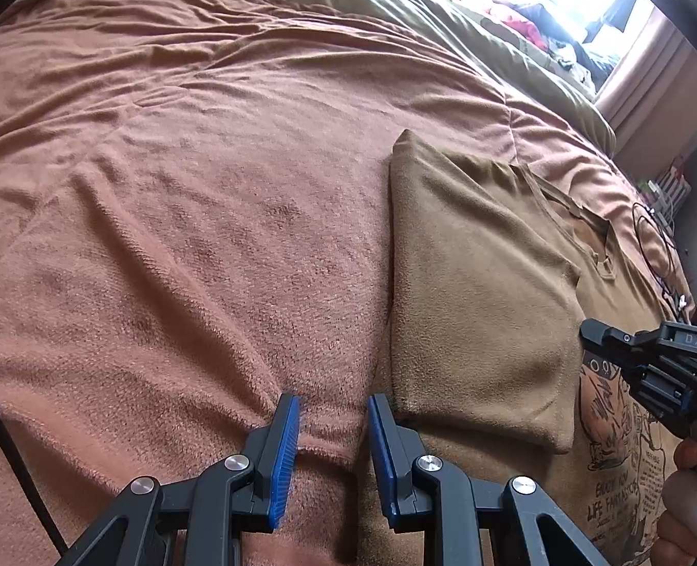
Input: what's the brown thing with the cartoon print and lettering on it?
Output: a t-shirt
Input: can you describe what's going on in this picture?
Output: a brown t-shirt with a printed design is lying partly folded on a wrinkled, rust-pink blanket. the two dark jaws of a gripper reach in from the bottom, and another gripper-like tool with a hand next to it is at the right edge. some cables and blurry clutter can be seen in the background.
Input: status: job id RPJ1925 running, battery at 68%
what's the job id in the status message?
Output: RPJ1925
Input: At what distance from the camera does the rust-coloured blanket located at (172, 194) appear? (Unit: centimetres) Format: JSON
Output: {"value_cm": 15.6}
